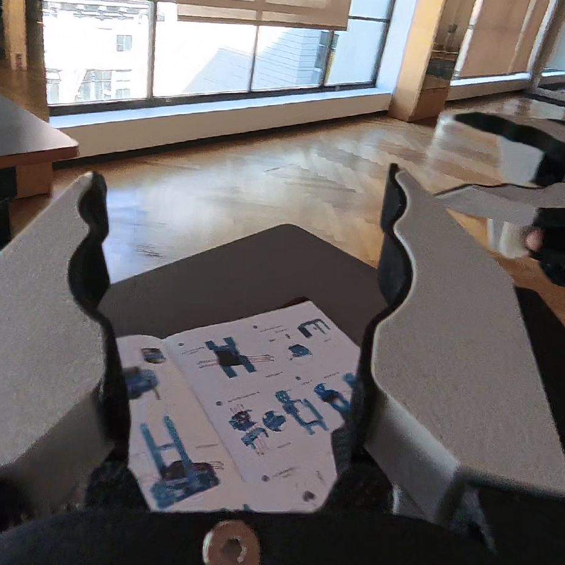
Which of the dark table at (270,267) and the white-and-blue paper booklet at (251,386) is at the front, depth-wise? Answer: The white-and-blue paper booklet is closest.
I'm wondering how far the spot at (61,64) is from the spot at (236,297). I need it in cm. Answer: It comes to 340.5 cm.
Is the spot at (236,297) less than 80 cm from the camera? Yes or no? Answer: yes
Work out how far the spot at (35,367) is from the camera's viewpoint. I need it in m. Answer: Approximately 0.075 m.
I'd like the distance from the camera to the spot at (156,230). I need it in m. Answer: It's roughly 2.847 m from the lens.
